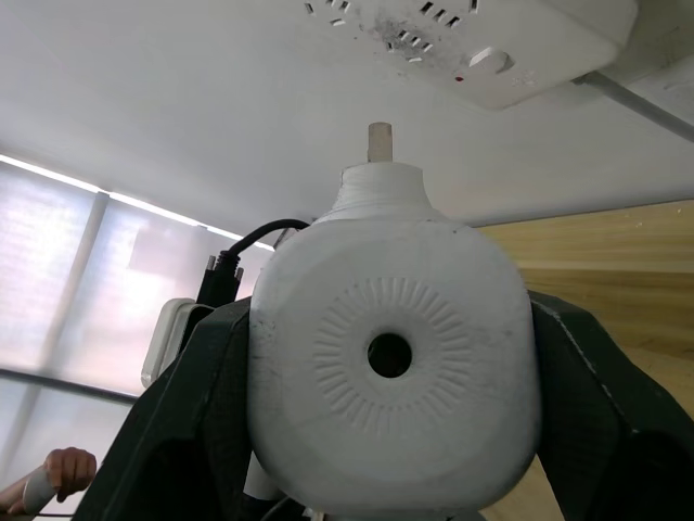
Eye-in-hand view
From where the picture was taken, the point at (374, 51) is about 8.8 in away.
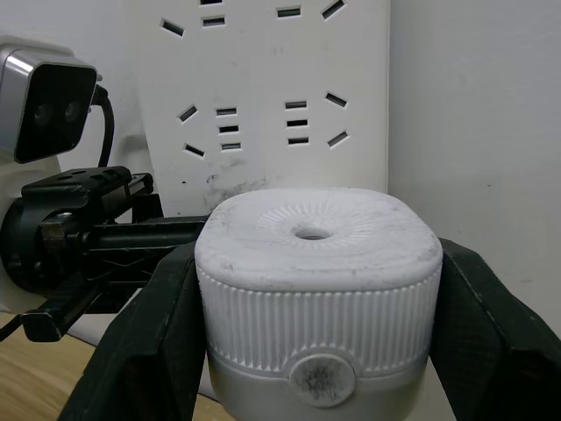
From where the picture was taken, the point at (420, 348) is about 2.9 in away.
